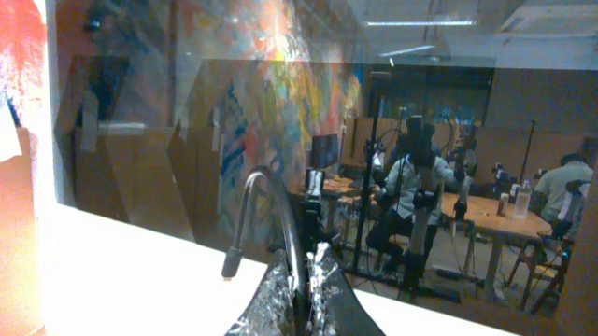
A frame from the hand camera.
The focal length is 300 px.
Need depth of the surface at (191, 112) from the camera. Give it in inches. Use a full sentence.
The surface at (191, 112) is at a depth of 27.4 inches.
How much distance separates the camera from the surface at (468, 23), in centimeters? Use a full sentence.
The surface at (468, 23) lies at roughly 50.5 centimeters from the camera.
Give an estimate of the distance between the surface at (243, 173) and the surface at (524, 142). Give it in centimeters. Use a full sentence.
Going straight from the surface at (243, 173) to the surface at (524, 142) covers 52.8 centimeters.
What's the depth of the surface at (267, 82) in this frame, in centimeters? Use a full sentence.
From where the picture was taken, the surface at (267, 82) is about 62.7 centimeters away.
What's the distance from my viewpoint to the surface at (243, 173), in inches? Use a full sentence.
The distance from the camera to the surface at (243, 173) is 26.4 inches.
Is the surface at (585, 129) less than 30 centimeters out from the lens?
no
